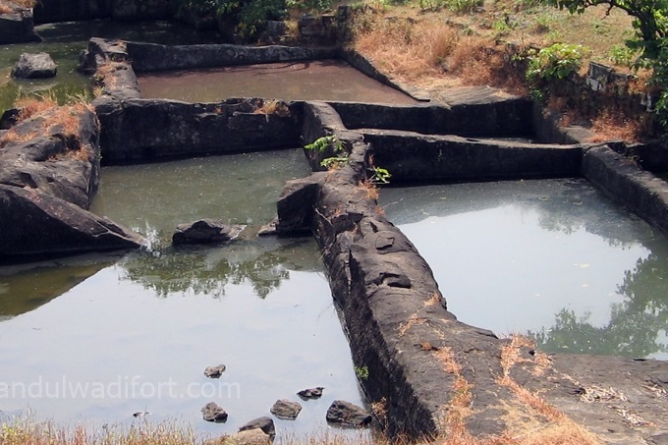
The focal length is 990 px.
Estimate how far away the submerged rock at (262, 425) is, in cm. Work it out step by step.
Endpoints: (239, 428), (275, 436)
True size ≈ 27.0 cm
Size in the image = √((275 - 239)² + (436 - 428)²) = 37 px
Distance = focal length · true size / size in the image = 990 · 27.0 / 37 = 722.4 cm
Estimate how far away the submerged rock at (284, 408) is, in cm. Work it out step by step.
Endpoints: (269, 409), (301, 409)
True size ≈ 24.8 cm
Size in the image = 301 - 269 = 32 px
Distance = focal length · true size / size in the image = 990 · 24.8 / 32 = 767.2 cm
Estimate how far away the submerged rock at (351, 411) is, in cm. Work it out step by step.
Endpoints: (326, 410), (372, 420)
True size ≈ 35.4 cm
Size in the image = √((372 - 326)² + (420 - 410)²) = 47 px
Distance = focal length · true size / size in the image = 990 · 35.4 / 47 = 745.7 cm
